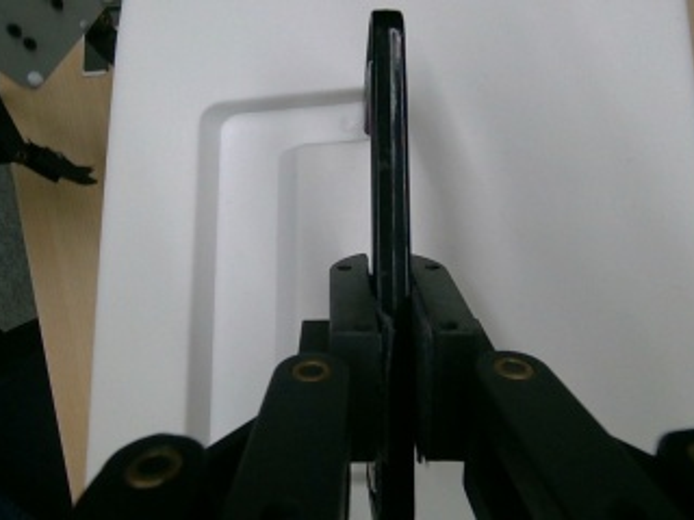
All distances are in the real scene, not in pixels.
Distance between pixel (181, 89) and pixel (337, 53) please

5.6cm

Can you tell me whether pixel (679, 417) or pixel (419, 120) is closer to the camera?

Pixel (679, 417)

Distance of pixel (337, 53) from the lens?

16.1cm

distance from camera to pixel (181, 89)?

16.3cm

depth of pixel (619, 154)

13.9cm

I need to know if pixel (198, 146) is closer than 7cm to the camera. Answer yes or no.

No

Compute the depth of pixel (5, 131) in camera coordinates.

24.6cm

